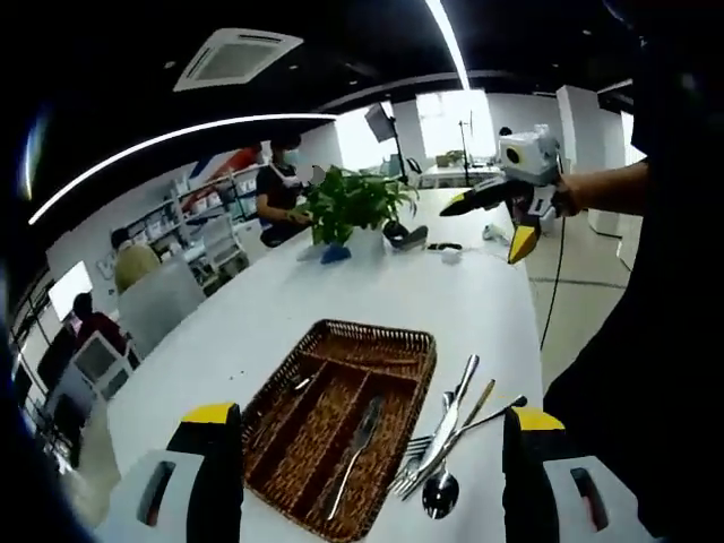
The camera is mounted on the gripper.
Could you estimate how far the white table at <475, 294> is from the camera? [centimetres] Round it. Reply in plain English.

Close to 54 cm.

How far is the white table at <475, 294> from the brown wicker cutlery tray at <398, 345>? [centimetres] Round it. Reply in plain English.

Looks like 24 cm.

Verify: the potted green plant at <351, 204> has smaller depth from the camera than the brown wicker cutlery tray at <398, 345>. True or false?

false

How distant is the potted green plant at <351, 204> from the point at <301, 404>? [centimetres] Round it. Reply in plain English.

It's about 56 cm.

